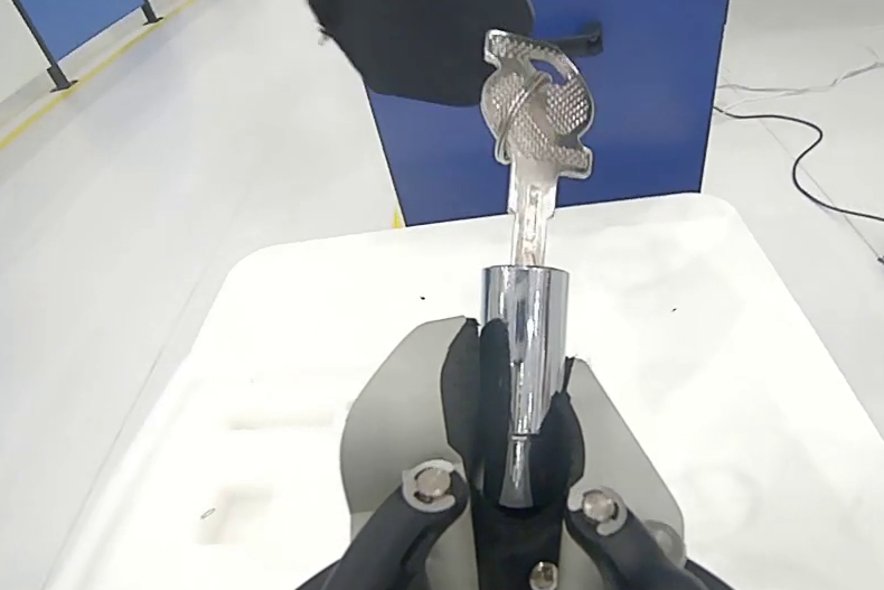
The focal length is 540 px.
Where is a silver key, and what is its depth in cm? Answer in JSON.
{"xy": [538, 119], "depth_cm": 12.2}
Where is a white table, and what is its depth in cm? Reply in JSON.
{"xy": [786, 400], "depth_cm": 42.4}
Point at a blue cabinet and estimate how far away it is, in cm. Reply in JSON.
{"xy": [641, 63], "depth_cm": 59.0}
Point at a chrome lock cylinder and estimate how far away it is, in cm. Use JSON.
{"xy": [525, 329], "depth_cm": 11.3}
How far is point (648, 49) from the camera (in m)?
0.580
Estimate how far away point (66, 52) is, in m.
3.377
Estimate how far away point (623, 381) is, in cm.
45.7
